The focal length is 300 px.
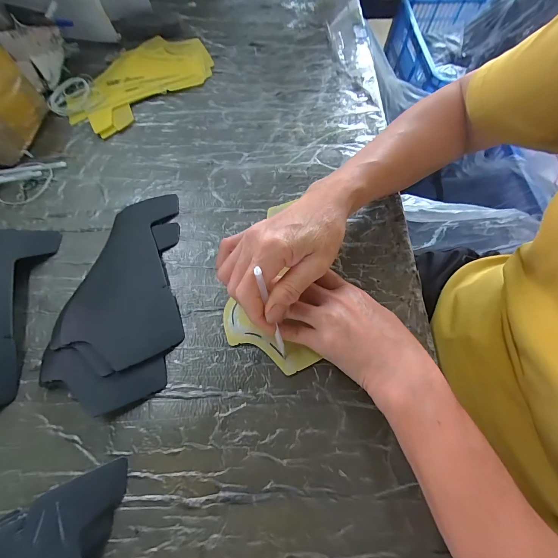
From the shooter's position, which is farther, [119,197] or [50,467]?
[119,197]

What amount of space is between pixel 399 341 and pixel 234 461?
16.9 cm

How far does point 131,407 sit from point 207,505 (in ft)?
0.337

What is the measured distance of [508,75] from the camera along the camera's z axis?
0.805ft

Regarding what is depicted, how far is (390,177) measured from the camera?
28.2cm

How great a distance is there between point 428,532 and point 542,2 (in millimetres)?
1032

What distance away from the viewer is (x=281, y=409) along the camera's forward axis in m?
0.269

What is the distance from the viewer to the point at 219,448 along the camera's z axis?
256 mm

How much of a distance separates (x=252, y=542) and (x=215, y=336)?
0.543 ft

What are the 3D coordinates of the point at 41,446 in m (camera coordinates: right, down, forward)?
(-0.203, 0.143, 0.256)

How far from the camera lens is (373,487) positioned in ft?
0.804

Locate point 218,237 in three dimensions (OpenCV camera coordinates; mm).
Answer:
(-68, -47, 339)

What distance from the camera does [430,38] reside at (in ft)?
2.997

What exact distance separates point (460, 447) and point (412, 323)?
124mm

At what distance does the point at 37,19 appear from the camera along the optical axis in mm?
386

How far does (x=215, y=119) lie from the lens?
411mm

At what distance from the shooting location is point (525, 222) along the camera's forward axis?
0.557m

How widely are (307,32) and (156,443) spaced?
602 mm

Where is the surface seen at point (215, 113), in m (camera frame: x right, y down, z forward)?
(-0.088, -0.230, 0.415)

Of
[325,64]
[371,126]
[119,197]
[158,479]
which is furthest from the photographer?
[325,64]

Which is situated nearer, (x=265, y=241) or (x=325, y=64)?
(x=265, y=241)

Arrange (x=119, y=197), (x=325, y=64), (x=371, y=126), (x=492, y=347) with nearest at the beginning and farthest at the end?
(x=492, y=347), (x=119, y=197), (x=371, y=126), (x=325, y=64)

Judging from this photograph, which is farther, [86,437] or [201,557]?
[86,437]
